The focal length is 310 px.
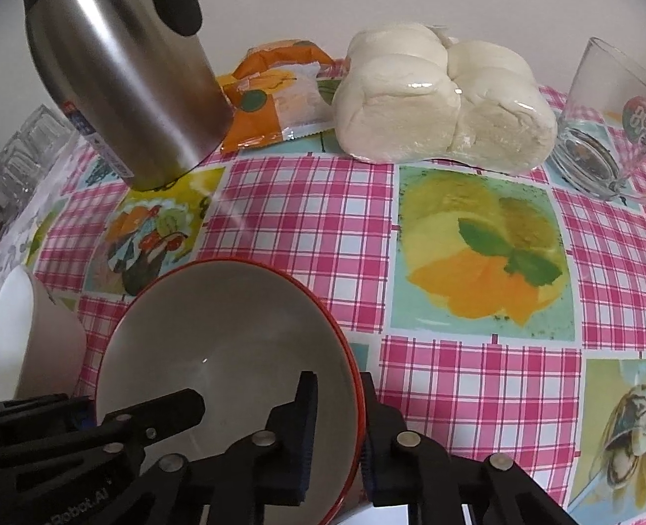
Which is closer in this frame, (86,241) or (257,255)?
(257,255)

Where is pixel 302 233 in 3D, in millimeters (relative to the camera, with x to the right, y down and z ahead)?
(-12, -18, 182)

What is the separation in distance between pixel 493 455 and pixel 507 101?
0.565 feet

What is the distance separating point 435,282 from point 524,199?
95 millimetres

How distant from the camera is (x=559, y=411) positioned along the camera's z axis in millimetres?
112

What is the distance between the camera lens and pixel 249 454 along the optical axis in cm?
6.4

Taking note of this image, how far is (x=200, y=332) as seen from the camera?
13.4 centimetres

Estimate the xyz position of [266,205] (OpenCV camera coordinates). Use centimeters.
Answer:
(-3.7, -3.8, 19.7)

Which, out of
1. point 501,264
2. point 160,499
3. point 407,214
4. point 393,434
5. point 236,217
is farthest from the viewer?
point 236,217

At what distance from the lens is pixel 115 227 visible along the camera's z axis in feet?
0.735

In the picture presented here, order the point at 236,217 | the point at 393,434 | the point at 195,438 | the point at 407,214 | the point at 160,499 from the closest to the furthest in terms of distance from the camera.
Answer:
the point at 160,499, the point at 393,434, the point at 195,438, the point at 407,214, the point at 236,217

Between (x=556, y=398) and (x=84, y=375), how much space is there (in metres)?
0.315

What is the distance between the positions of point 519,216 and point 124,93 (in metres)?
0.278

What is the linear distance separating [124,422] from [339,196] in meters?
0.168

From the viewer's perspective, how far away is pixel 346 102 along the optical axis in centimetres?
15.9

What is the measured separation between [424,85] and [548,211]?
0.385 ft

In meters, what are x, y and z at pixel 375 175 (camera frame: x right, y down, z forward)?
(0.034, -0.058, 0.193)

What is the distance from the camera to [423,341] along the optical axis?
0.473ft

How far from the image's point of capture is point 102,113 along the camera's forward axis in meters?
0.157

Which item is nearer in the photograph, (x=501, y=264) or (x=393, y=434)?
(x=393, y=434)

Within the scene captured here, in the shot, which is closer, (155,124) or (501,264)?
(501,264)

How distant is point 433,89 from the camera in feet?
0.461

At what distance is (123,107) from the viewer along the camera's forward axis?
0.163 meters
